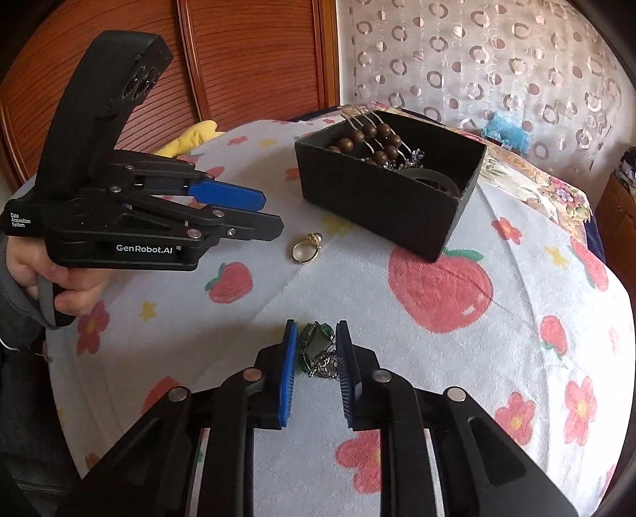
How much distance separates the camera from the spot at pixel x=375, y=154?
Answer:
approx. 0.189 m
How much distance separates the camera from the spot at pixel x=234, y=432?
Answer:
approx. 0.053 m
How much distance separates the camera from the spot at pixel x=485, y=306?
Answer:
approx. 0.133 m
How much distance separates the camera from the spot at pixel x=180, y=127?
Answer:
approx. 0.689 m
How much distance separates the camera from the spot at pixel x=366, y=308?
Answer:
approx. 0.143 m
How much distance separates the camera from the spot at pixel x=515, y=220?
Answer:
approx. 0.182 m
